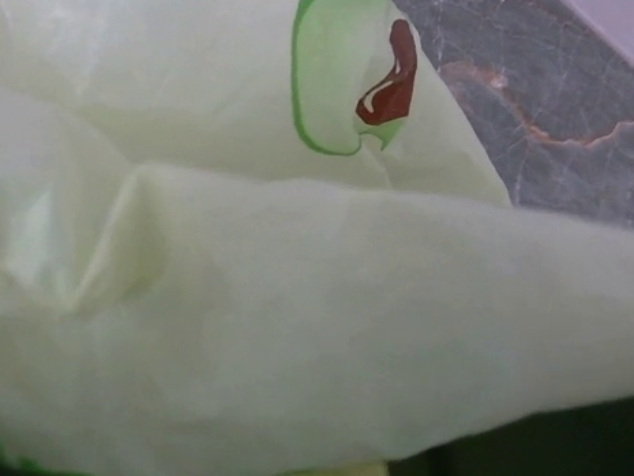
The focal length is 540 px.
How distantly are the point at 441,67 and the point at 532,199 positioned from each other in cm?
5.9

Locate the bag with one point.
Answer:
(250, 291)

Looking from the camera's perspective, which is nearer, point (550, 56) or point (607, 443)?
point (607, 443)

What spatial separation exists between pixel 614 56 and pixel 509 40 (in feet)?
0.148

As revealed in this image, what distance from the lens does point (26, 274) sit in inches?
2.63

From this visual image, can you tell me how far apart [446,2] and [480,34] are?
0.018 m

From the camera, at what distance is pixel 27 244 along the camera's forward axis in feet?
0.225

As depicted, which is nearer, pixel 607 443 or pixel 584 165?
pixel 607 443

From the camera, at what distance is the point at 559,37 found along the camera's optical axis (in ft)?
0.677

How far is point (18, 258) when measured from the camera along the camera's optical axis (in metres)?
0.068

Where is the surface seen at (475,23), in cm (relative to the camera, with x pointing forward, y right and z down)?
(19.8, 5.8, -7.9)

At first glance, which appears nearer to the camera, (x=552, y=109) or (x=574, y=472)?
(x=574, y=472)

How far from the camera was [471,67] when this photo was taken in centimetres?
19.7

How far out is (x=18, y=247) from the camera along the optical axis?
0.068 meters

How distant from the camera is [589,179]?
20.9 centimetres

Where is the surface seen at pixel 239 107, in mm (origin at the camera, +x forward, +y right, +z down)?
(123, -18, -31)

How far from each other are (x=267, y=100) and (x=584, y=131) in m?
0.141

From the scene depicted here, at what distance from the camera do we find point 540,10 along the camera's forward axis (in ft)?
0.671
